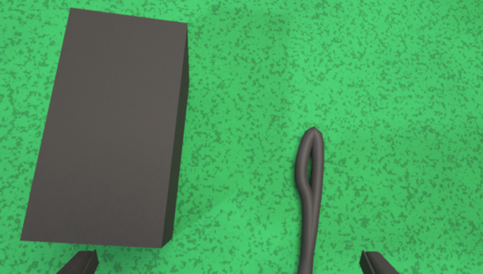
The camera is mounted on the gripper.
the block seen at column 112, row 133 lateral offset from the fingertips: Left by 3 cm
the spot at column 252, row 66 lateral offset from the fingertips: Right by 1 cm
sideways alignment to the spot at column 40, row 172: Left by 5 cm
approach-axis distance from the fingertips to the spot at column 249, row 148: 6 cm
the spot at column 252, row 66 forward separation from the gripper tips along the gripper's axis: 9 cm
